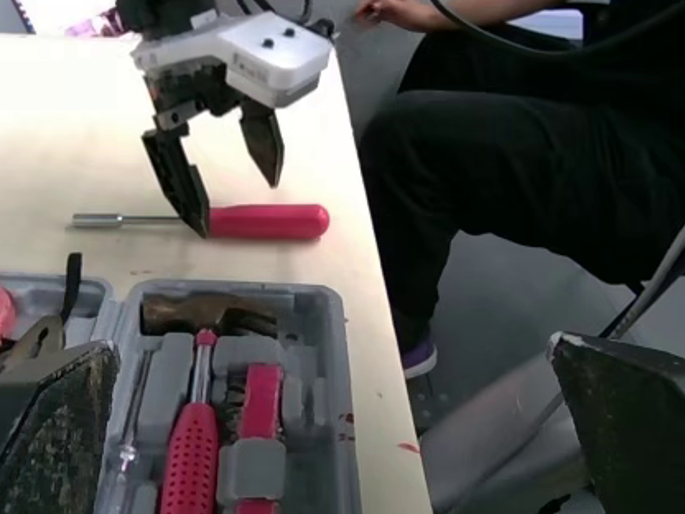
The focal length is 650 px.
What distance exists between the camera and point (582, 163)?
2.971ft

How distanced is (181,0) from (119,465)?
0.228 m

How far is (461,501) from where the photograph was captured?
0.440 metres

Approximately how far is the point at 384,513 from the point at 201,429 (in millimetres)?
86

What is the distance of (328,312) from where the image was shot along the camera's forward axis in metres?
0.345

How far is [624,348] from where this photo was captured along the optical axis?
0.307 ft

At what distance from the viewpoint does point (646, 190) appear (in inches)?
35.64

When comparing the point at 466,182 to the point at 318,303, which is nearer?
the point at 318,303

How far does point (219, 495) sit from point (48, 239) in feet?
0.750

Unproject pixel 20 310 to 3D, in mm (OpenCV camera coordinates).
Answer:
(-173, 29, 331)

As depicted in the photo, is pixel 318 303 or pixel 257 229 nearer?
pixel 318 303

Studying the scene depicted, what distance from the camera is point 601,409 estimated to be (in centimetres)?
9.3

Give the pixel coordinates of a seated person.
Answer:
(539, 99)

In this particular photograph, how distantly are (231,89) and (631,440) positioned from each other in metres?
0.317

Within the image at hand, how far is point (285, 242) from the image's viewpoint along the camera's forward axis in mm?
427

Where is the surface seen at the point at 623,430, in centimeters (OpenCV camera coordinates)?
(3.7, 2.3, 8.7)

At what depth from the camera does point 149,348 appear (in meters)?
0.321

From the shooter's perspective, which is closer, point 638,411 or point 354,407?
point 638,411
